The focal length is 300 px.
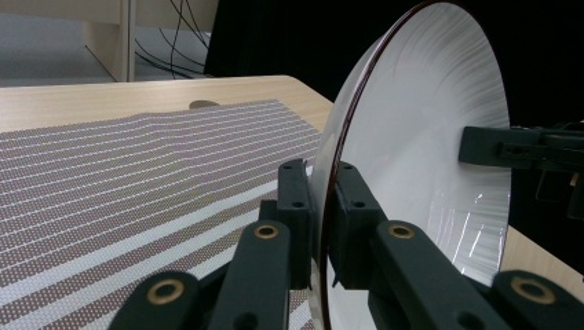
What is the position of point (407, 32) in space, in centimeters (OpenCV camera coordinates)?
(4.8, -5.6, 12.5)

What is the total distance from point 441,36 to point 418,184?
0.084 m

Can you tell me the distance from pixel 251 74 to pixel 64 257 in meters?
1.379

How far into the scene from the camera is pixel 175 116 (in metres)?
0.361

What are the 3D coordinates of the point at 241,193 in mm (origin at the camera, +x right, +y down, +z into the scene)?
(-49, 27, 293)

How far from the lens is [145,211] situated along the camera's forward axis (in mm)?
241

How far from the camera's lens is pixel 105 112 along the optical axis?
0.325m

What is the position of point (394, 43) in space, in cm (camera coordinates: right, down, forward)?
(4.3, -5.1, 12.5)

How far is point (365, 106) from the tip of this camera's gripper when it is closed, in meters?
0.047

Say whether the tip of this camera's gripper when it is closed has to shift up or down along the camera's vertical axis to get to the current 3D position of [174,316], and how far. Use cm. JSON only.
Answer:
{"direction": "down", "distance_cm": 1.8}

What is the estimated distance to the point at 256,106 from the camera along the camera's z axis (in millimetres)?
452

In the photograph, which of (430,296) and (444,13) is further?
(444,13)

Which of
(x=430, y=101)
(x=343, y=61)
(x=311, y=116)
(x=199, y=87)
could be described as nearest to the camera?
(x=430, y=101)

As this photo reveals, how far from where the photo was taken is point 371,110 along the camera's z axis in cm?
14.1

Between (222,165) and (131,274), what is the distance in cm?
14.3

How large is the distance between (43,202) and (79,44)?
2.223 metres

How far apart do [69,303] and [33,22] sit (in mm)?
2557

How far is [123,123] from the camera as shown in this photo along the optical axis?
12.51 inches

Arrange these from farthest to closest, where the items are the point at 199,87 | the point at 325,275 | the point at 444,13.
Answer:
the point at 199,87 > the point at 444,13 > the point at 325,275

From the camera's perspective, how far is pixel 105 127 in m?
0.304

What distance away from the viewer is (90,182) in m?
0.245

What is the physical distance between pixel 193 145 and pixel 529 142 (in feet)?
0.962

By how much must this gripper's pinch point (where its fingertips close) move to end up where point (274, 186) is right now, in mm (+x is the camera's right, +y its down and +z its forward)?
(-28, 15, 204)

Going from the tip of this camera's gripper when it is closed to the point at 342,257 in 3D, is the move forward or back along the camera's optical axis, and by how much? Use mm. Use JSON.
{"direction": "back", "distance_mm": 37}

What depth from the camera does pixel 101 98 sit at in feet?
1.121

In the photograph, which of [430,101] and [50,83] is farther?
[50,83]

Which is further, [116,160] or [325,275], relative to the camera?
[116,160]
